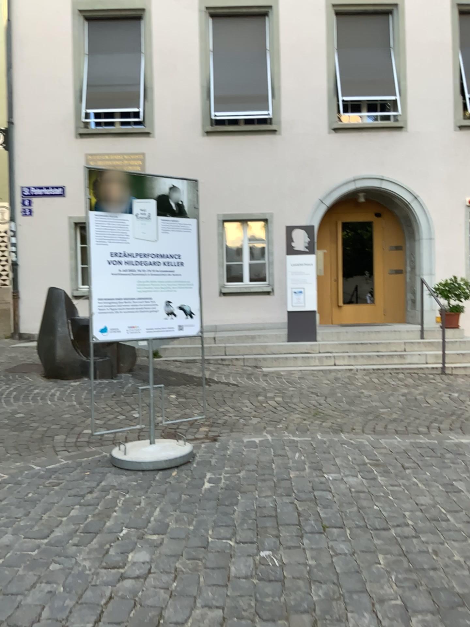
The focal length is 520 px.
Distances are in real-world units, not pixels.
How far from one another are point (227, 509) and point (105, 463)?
47.8 inches

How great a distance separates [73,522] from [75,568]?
52 centimetres

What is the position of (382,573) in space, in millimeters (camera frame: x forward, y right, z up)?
(2383, 674, -1214)

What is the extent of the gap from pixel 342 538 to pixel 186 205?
271 cm

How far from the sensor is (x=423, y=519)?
2.99 m

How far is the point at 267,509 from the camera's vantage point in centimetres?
309

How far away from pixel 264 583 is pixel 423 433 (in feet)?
10.1

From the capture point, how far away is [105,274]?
393 cm

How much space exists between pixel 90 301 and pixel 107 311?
146 mm

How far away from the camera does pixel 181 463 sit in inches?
156

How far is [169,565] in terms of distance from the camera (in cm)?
243

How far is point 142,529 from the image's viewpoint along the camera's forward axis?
281 centimetres

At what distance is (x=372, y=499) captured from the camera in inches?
128

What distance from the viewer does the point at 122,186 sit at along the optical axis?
4.02 meters

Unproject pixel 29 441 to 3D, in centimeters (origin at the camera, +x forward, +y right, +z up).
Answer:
(443, -173, -114)

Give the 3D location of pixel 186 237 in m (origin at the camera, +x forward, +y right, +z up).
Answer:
(4.25, -0.39, 0.56)

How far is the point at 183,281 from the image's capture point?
4250 millimetres
